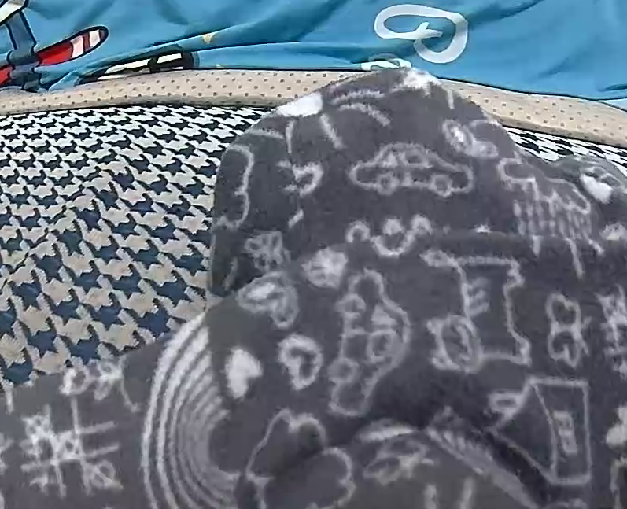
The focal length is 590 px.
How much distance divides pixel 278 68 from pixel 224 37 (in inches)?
2.12

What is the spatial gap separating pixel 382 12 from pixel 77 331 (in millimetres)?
338

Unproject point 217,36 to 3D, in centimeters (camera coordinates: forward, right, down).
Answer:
(45.9, -8.2, -18.2)

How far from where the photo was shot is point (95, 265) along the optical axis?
11.25 inches

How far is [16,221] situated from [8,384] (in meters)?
0.143

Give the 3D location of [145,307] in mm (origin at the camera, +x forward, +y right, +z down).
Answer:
(258, -76, 21)

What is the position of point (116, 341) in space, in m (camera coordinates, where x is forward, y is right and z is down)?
(0.239, -0.085, 0.034)

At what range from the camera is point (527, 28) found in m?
0.423

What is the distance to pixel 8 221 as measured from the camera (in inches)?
12.97

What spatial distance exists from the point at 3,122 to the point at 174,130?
0.624 ft

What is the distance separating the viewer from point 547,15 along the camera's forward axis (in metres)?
0.416

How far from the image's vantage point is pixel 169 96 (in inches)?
18.13

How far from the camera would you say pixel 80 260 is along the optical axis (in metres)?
0.289

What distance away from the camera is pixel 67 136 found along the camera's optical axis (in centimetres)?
42.1

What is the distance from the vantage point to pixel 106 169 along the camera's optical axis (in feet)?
1.192

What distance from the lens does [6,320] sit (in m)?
0.247

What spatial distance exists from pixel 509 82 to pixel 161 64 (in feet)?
0.919
